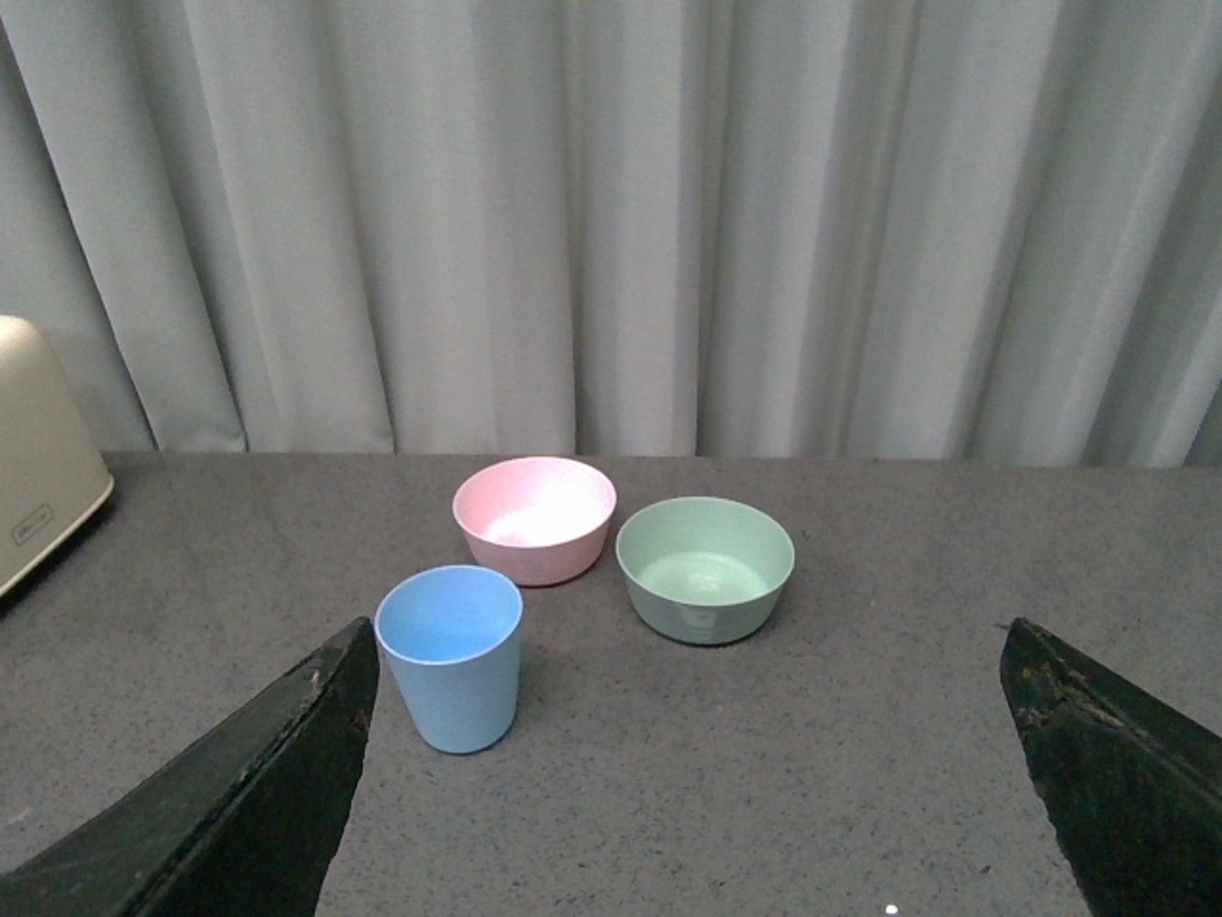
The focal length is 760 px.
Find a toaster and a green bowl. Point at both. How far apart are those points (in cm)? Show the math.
Toaster: pixel (58, 482), depth ≈ 56.8 cm
Green bowl: pixel (707, 562), depth ≈ 55.6 cm
Gap in the image plane ≈ 49.1 cm
Depth gap = 56.8 - 55.6 = 1.2 cm
Total distance = √(gap in the image plane² + depth gap²) = √(49.1² + 1.2²) = 49.1 cm
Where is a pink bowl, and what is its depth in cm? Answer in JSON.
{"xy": [531, 516], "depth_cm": 60.7}
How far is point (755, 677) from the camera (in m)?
0.467
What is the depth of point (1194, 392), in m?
0.670
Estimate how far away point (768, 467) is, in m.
0.701
